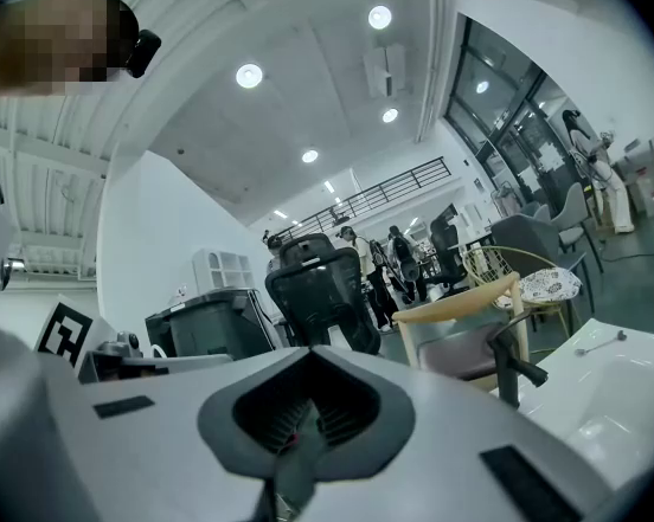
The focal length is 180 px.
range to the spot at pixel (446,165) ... 5.1m.
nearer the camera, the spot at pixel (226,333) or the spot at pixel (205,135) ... The spot at pixel (226,333).
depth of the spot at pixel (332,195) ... 5.9m.
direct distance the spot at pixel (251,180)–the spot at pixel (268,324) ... 5.8m.
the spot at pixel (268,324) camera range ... 1.2m.
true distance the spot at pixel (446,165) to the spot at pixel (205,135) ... 7.3m.
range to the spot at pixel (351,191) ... 5.8m.
